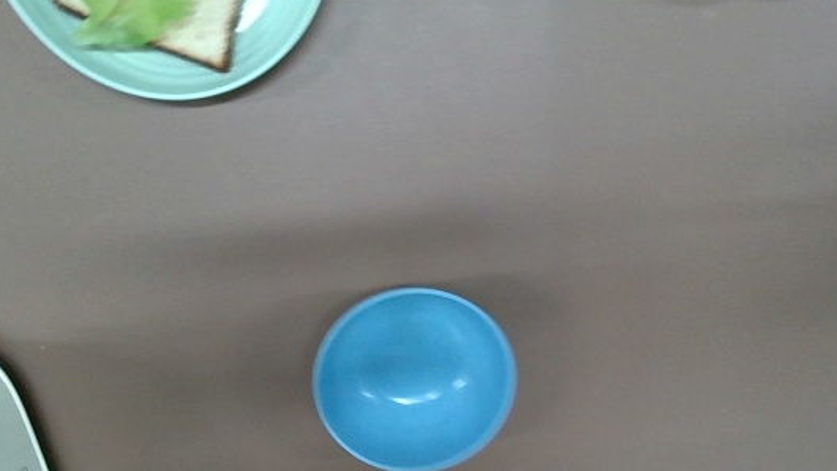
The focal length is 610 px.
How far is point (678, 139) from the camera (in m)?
0.423
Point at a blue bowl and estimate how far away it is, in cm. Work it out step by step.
Location: (416, 369)
Endpoints: (315, 380), (515, 380)
Span in pixels = 515 - 315 = 200 px
True span ≈ 13.6 cm
Depth = focal length * true span / span in pixels = 610 * 13.6 / 200 = 41.5 cm
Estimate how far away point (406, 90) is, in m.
0.403
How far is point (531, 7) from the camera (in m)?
0.392
